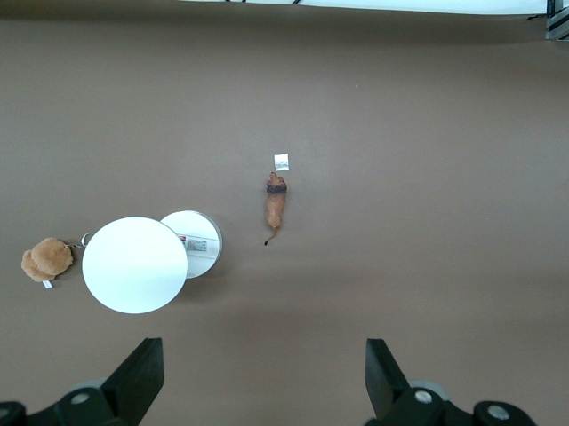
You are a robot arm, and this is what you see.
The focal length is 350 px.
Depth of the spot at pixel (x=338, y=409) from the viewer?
656 mm
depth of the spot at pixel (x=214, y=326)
638 mm
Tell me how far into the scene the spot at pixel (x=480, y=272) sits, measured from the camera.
655 mm
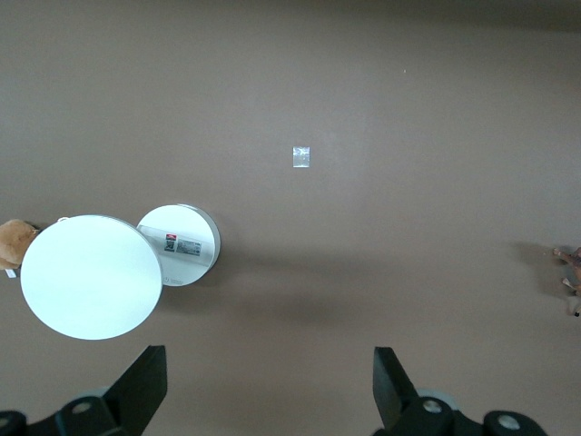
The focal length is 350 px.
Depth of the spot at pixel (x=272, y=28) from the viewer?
505 mm
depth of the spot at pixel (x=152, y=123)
518 mm
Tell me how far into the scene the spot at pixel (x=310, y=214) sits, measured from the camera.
533 mm
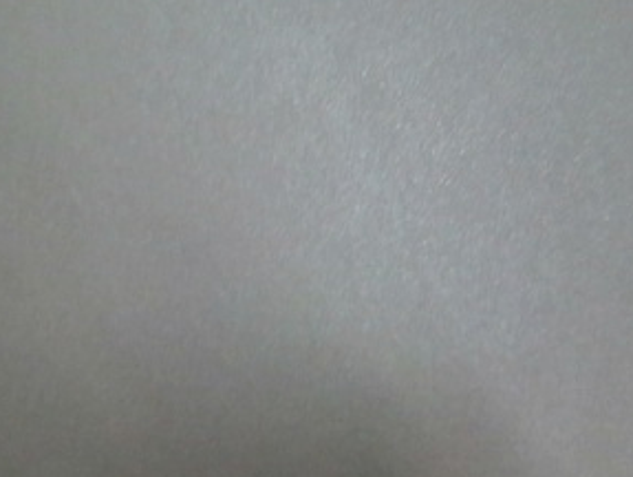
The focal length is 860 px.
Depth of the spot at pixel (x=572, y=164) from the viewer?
184 mm
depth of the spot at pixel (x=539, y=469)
177 mm
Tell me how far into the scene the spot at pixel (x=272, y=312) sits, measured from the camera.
186 mm
